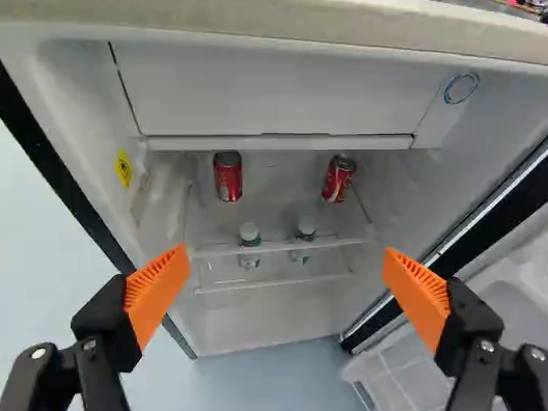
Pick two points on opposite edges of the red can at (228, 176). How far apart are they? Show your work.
Real size ≈ 5.5 cm
Edges: (214, 176), (242, 176)
Apparent size = 242 − 214 = 28 px
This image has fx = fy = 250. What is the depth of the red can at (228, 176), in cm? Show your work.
Depth = focal length × real size ÷ apparent size = 250 × 5.5 ÷ 28 = 49.1 cm
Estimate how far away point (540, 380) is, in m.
0.087
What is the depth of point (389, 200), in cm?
47.1
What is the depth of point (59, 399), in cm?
9.7
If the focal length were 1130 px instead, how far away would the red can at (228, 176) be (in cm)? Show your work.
Depth = focal length × real size ÷ apparent size = 1130 × 5.5 ÷ 28 = 222.0 cm
